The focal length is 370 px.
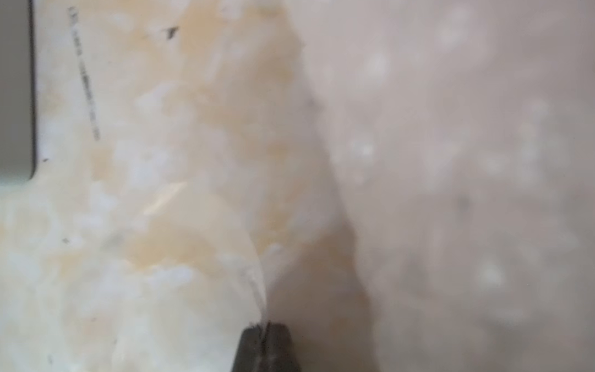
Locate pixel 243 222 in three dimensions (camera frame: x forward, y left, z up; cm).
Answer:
(10.4, 1.6, -0.9)

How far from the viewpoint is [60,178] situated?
11.7cm

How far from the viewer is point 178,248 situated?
0.358 ft

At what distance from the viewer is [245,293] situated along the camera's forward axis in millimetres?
105

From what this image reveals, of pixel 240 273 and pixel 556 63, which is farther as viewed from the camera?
pixel 240 273

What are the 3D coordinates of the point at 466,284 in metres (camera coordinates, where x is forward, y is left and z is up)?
(0.093, -0.038, -0.021)

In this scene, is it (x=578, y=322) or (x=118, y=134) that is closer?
(x=578, y=322)

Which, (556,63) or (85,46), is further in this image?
(85,46)

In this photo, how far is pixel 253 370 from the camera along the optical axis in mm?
85

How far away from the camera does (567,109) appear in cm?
8.5

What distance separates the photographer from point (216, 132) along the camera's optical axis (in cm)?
10.3

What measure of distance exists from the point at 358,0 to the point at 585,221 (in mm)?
68

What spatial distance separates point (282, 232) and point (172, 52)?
0.193 ft

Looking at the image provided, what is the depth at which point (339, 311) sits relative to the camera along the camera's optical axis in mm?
100

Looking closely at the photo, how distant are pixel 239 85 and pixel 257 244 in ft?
0.137

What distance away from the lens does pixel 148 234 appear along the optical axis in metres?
0.111

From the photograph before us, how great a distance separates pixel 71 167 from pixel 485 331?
0.125 meters

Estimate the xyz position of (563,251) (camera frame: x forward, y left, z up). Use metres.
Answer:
(0.088, -0.056, -0.013)

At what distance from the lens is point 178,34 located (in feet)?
0.338

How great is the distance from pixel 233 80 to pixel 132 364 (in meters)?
0.088

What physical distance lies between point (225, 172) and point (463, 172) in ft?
0.197
